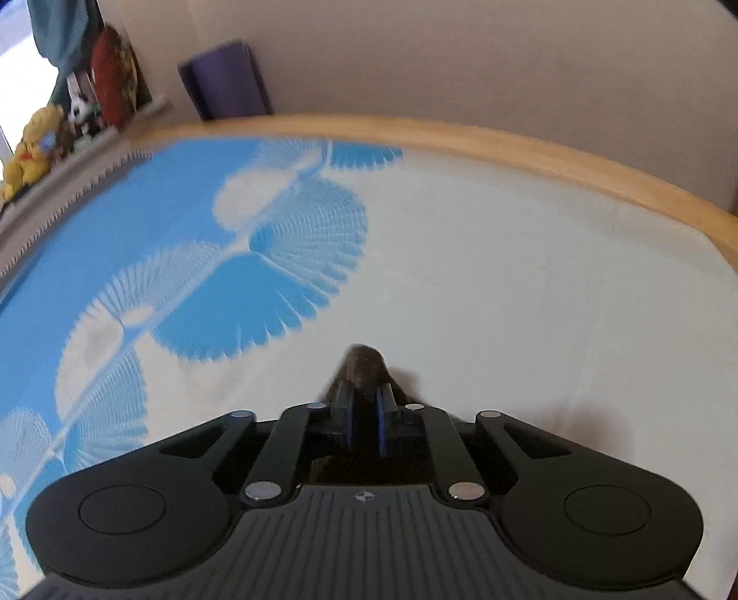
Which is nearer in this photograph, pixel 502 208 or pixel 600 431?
pixel 600 431

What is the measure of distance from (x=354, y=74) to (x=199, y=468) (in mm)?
894

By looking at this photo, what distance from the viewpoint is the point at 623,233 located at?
23.9 centimetres

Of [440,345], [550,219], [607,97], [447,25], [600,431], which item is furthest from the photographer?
[447,25]

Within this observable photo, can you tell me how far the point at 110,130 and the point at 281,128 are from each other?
2.804 ft

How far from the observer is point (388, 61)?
635mm

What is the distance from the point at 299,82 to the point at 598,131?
775 mm

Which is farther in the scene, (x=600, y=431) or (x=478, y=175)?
(x=478, y=175)

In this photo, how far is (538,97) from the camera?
508 mm

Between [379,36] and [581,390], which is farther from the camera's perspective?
[379,36]

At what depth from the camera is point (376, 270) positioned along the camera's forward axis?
0.925 feet

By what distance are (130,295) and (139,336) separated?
8.6cm

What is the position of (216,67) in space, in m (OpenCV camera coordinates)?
(-0.439, -0.710, 0.756)

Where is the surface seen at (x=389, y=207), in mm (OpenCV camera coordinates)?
(22, -101, 329)

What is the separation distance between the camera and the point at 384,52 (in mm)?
620

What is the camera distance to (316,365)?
0.241 m

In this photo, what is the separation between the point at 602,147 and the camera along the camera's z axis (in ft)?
1.599

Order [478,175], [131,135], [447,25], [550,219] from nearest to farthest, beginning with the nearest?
[550,219]
[478,175]
[447,25]
[131,135]

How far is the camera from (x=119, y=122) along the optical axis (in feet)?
2.636

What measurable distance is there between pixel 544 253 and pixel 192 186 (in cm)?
52.4

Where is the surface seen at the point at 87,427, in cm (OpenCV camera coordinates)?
(-26.4, 11.0, 23.4)

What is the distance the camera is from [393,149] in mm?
369

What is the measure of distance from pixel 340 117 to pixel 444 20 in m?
0.358
